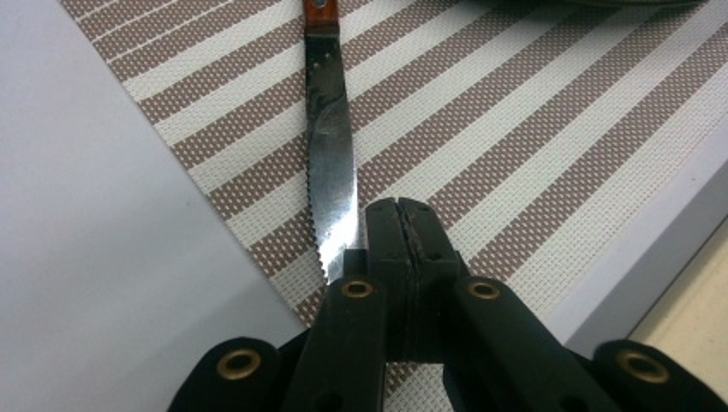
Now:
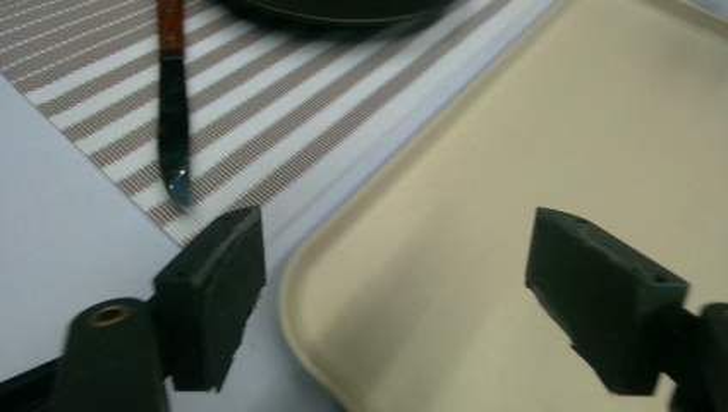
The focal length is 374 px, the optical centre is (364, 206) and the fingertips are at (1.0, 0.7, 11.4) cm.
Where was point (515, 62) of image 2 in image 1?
out of view
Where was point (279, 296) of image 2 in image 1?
out of view
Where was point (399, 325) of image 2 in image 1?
out of view
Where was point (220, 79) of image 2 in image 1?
[393, 75]
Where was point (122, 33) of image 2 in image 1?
out of view
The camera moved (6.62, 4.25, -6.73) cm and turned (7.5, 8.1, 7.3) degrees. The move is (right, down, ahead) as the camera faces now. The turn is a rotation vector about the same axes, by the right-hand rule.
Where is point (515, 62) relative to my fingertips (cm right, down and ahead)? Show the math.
Same point in image 1: out of view, so can't triangulate
Depth by eye ≈ 24.3 cm
Right of the camera = (x - centre x) · depth / focal length = (515 - 364) · 24.3 / 374 = 9.8 cm
Down from the camera = (y - centre y) · depth / focal length = (62 - 206) · 24.3 / 374 = -9.4 cm
Offset = (right, down, depth) - fingertips = (9.8, -9.4, 24.3) - (1.0, 0.7, 11.4) = (8.8, -10.1, 12.9) cm
Between the fingers? no
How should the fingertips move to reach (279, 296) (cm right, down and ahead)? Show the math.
Same point in image 1: out of view, so can't triangulate
Depth by eye ≈ 13.7 cm
Right of the camera = (x - centre x) · depth / focal length = (279 - 364) · 13.7 / 374 = -3.1 cm
Down from the camera = (y - centre y) · depth / focal length = (296 - 206) · 13.7 / 374 = 3.3 cm
Offset = (right, down, depth) - fingertips = (-3.1, 3.3, 13.7) - (1.0, 0.7, 11.4) = (-4.1, 2.6, 2.3) cm
Between the fingers? no
